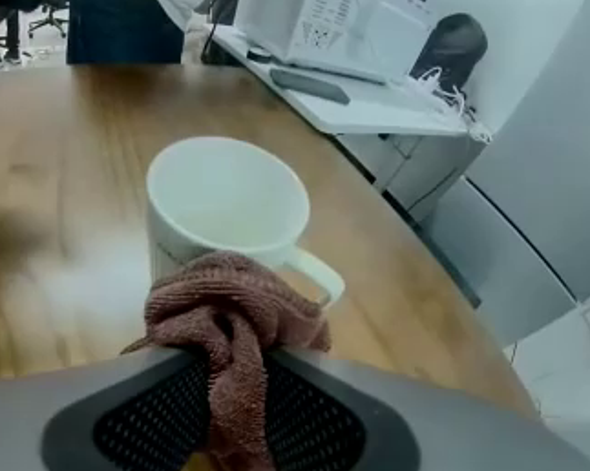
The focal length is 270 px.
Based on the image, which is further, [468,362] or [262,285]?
[468,362]

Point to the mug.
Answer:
(223, 203)

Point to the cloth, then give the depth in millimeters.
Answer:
[232,327], 101 millimeters

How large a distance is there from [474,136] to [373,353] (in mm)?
927

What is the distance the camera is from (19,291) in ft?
0.44

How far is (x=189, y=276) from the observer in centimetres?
10.2

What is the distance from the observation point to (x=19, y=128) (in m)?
0.21

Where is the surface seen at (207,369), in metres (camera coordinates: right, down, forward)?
(-0.032, 0.052, 0.097)

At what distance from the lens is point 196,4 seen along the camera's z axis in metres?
0.48

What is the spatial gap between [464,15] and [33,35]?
3388 millimetres

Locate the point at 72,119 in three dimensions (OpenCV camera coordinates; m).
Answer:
(-0.273, -0.144, 0.254)

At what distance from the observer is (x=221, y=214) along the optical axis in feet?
0.61

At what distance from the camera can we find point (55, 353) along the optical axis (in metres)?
0.13

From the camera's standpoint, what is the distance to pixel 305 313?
0.366ft

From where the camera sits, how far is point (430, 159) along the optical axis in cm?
129.7

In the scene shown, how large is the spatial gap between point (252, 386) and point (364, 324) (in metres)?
0.17

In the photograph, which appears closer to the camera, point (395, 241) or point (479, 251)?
point (395, 241)

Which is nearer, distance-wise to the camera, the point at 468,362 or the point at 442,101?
the point at 468,362

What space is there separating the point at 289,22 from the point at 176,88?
291mm
